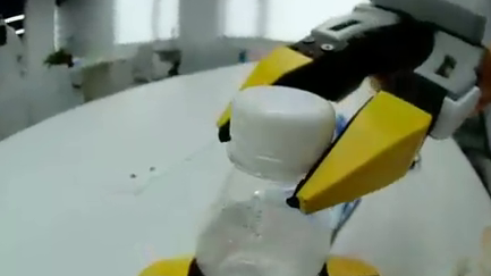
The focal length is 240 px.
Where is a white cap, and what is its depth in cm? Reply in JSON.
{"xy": [281, 127], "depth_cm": 6.5}
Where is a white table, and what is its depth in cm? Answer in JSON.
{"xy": [57, 216], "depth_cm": 24.1}
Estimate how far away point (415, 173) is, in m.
0.385
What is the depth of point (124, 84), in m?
2.592
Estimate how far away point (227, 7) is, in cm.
246.4
